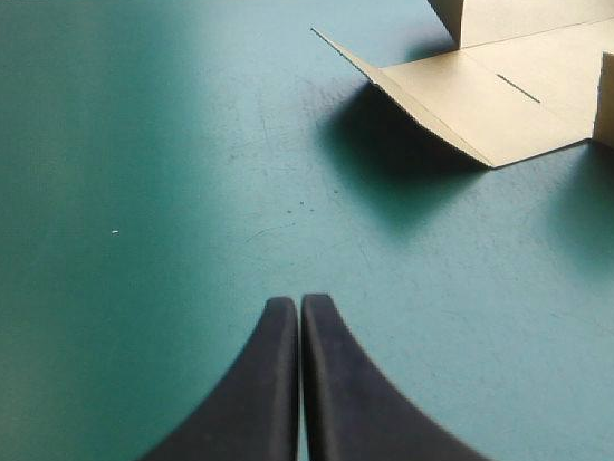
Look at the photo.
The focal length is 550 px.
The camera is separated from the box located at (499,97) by 0.53 meters.
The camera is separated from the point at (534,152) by 0.47 meters.
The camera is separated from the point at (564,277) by 0.37 meters.
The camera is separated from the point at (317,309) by 0.11 meters.
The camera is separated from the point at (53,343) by 0.32 meters.
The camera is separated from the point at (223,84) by 0.53 meters.
